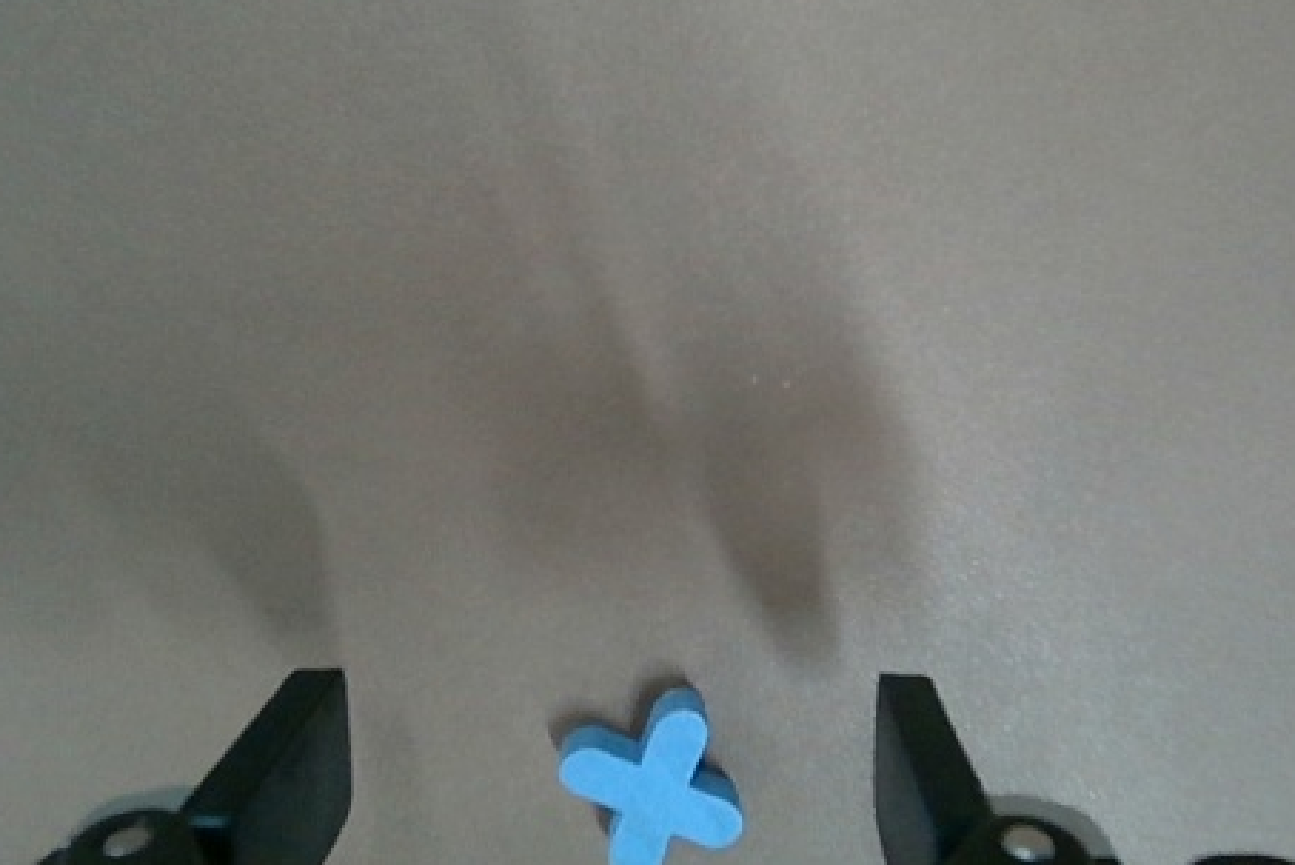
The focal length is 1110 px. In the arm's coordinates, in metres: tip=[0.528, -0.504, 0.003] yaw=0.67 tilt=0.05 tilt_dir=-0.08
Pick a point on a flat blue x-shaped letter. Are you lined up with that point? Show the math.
Flat blue x-shaped letter: pixel (654, 783)
Going straight down, the gripper lands at: (610, 743)
Error right in the image ≈ 0.006 m
Error up in the image ≈ -0.006 m
Image right, in the arm's axes = (cos(yaw), sin(yaw)) = (cos(0.67), sin(0.67)) = (0.784, 0.621)
Image up, in the arm's axes = (-sin(yaw), cos(yaw)) = (-0.621, 0.784)
Move = error right * image right + error up * image up = 0.006 * (0.784, 0.621) + (-0.006) * (-0.621, 0.784) = (0.008, -0.001) m
Goal = tip + move = (0.528, -0.504) + (0.008, -0.001) = (0.536, -0.505) m
Length of the move = sqrt(0.008^2 + (-0.001)^2) = 0.008 m
Lined up (within 0.02 m)? 0.008 < 0.02, so yes
